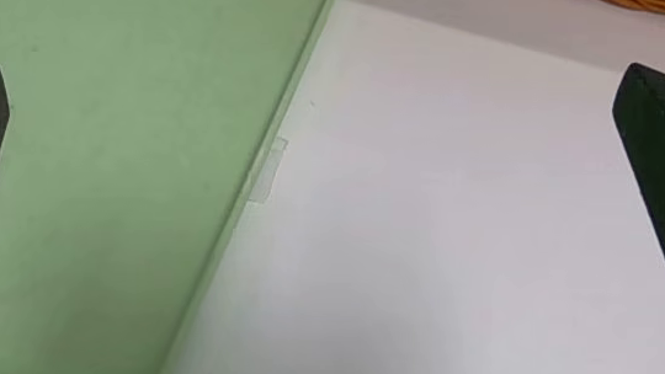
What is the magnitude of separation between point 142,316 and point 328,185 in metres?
0.088

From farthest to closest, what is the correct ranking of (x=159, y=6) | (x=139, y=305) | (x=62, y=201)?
(x=159, y=6), (x=62, y=201), (x=139, y=305)

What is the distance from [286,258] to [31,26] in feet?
0.530

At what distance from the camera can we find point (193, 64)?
0.340 m

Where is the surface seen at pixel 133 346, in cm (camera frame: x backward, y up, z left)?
(-27.0, -5.4, 6.8)

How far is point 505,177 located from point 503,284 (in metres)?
0.047

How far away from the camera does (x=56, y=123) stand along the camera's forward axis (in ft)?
1.042

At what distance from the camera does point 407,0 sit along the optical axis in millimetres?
374

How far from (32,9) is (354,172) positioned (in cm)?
16.7

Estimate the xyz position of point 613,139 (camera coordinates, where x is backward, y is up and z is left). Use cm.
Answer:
(-34.0, 2.0, -11.3)

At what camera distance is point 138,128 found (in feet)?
1.048

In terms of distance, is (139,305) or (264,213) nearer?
(139,305)

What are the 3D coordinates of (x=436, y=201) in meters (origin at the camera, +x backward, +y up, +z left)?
(-0.316, -0.005, -0.039)

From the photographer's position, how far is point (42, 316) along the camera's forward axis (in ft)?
0.894

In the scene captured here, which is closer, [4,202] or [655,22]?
[4,202]

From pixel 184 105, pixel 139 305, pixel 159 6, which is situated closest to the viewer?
pixel 139 305

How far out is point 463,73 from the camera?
353mm

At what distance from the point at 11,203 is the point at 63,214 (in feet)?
0.070

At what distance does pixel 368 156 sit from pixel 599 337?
10.5 centimetres

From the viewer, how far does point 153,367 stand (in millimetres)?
267

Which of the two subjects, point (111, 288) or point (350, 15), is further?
point (350, 15)

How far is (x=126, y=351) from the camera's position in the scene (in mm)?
269

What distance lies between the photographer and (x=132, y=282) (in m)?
0.283
